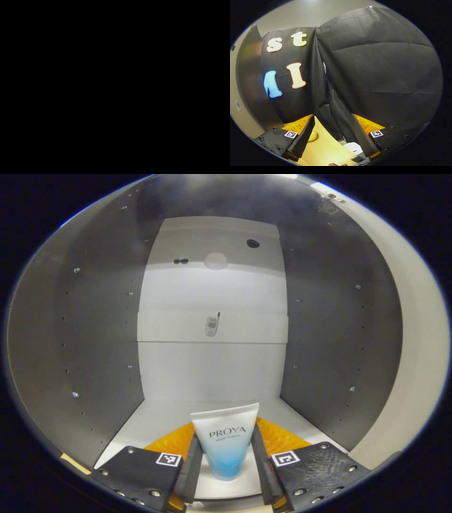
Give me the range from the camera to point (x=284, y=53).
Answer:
56.1cm
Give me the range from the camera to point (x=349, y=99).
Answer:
62.6cm
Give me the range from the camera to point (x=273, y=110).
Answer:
34.1cm
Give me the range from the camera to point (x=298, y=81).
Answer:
68.7cm
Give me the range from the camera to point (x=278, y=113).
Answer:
48.6cm
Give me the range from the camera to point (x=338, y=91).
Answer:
71.0cm
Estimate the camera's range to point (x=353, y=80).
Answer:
55.4cm
